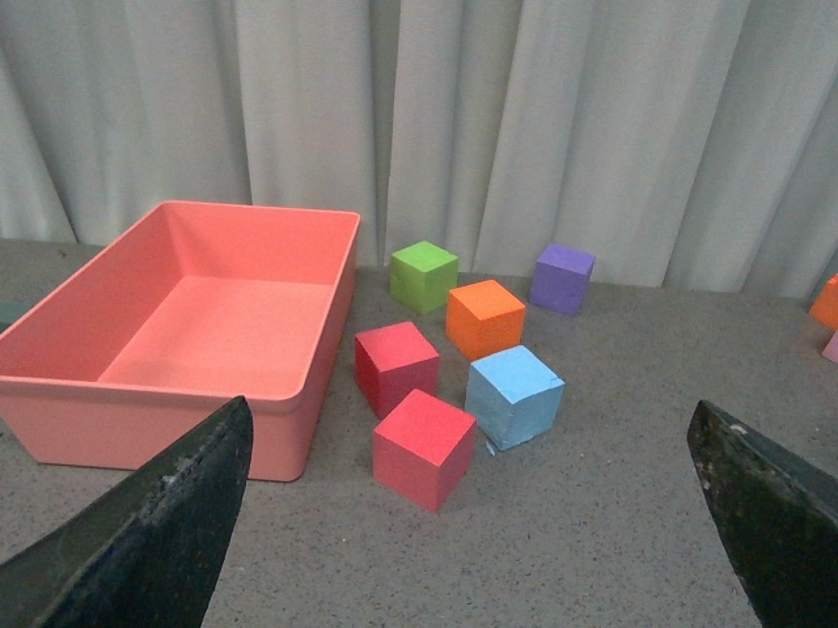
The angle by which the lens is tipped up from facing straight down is 57°.
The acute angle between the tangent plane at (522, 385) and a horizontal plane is 2°.
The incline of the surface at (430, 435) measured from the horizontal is 1°.
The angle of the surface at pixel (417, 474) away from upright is 1°.
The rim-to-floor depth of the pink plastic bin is 4.0 inches.
